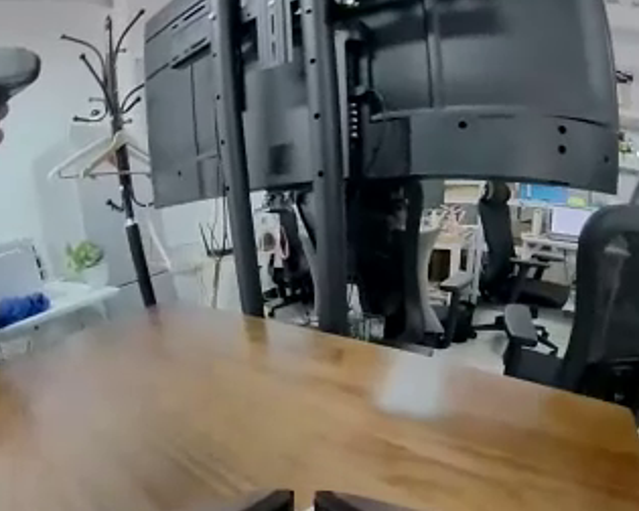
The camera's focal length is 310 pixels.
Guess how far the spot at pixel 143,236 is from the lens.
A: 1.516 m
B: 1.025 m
B
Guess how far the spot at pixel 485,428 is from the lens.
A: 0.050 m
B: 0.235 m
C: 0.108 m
B
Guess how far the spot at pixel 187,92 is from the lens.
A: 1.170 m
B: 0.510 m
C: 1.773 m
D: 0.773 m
D
